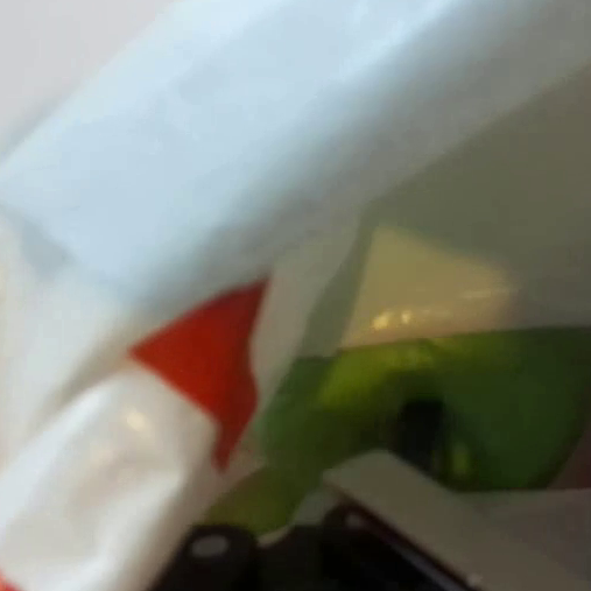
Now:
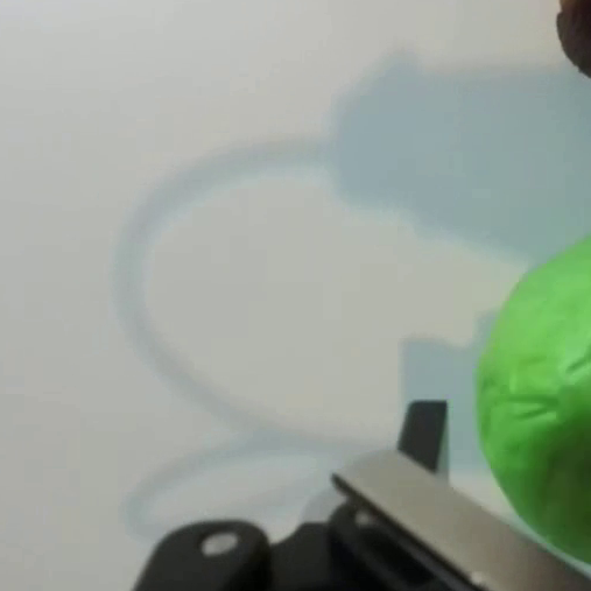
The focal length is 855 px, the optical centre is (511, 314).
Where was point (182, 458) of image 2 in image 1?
out of view
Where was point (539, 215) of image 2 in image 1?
out of view
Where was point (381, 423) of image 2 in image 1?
out of view
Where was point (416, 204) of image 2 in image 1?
out of view
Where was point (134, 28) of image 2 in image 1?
out of view
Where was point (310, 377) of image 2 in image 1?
out of view
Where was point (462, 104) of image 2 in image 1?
out of view
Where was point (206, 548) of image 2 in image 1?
on the gripper
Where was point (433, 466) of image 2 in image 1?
on the gripper
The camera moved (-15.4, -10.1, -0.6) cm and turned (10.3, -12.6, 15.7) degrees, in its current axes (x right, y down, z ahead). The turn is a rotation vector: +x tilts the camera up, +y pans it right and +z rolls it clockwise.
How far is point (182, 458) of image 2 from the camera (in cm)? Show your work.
Same point in image 1: out of view, so can't triangulate
Depth ≈ 28.8 cm
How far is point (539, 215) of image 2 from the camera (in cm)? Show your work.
Same point in image 1: out of view, so can't triangulate
Depth ≈ 23.6 cm
